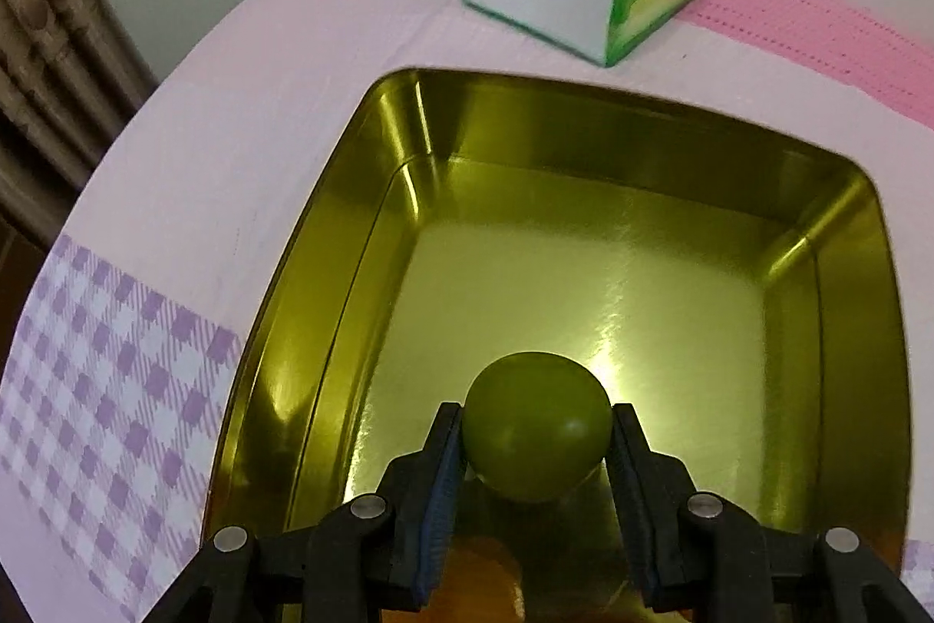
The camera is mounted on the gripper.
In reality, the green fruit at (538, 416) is 3 cm wide.
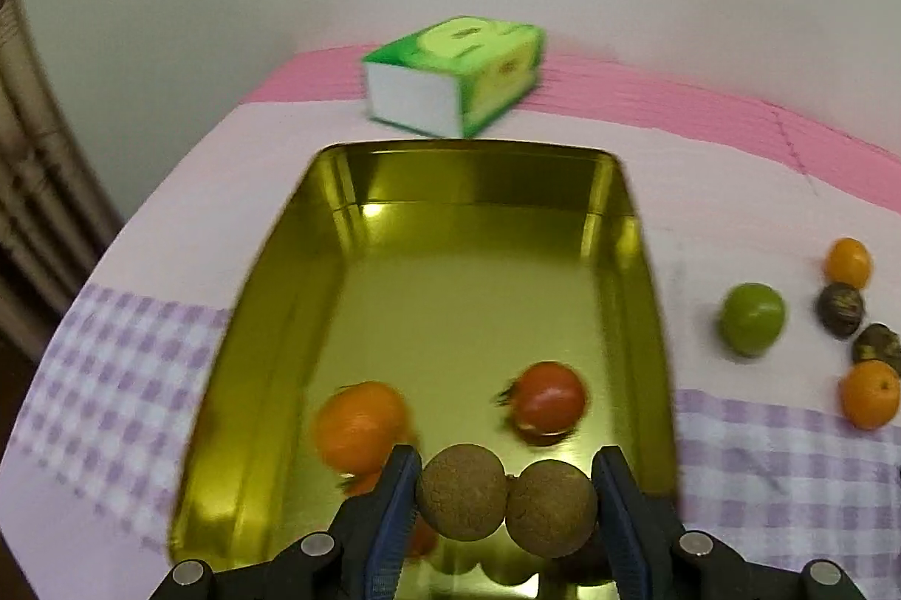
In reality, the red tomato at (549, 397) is 3 cm wide.
